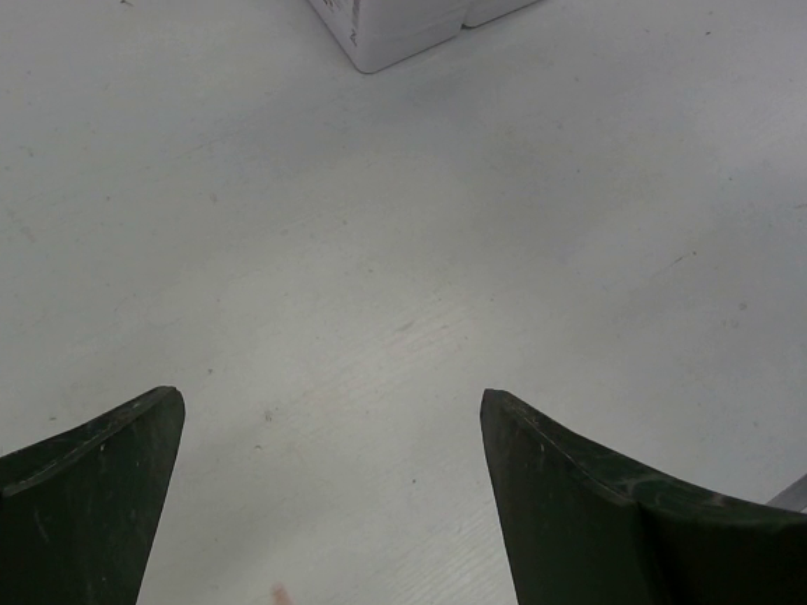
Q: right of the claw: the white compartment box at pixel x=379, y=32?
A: yes
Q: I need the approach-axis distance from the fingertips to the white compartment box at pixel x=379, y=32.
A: Roughly 0.310 meters.
